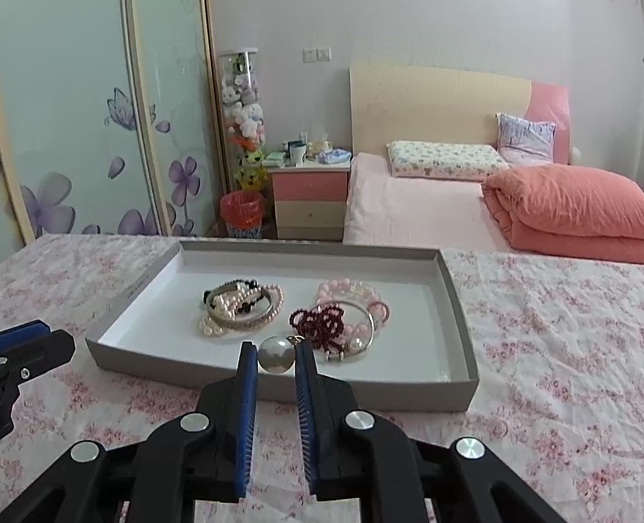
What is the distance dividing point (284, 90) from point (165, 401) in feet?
7.124

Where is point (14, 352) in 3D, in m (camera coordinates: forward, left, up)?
(0.114, 0.137, -0.042)

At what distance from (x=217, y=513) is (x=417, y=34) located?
7.618 ft

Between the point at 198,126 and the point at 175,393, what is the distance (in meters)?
1.995

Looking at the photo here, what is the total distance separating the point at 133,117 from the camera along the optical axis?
4.393 feet

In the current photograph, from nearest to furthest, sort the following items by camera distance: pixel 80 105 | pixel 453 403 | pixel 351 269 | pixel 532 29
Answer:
1. pixel 453 403
2. pixel 351 269
3. pixel 80 105
4. pixel 532 29

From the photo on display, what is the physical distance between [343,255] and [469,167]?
151.4 cm

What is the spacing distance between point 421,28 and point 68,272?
2.195 meters

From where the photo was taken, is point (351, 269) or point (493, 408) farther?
point (351, 269)

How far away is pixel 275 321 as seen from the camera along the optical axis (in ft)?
1.118

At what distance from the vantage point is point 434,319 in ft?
1.106

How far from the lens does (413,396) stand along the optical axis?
0.765 ft

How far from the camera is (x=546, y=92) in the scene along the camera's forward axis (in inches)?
69.88

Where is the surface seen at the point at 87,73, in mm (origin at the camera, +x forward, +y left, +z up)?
(1009, 858, 723)

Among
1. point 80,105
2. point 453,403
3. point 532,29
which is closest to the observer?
point 453,403

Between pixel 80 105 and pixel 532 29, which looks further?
pixel 532 29

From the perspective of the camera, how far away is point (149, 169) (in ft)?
4.907

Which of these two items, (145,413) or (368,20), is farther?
(368,20)

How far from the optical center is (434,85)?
74.43 inches

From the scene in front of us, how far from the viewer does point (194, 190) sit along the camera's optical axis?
1.936 m

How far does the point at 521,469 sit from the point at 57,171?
135.1 centimetres

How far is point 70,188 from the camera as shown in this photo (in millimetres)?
1025

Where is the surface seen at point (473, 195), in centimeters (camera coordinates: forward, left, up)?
(153.4, -70.2, 29.9)
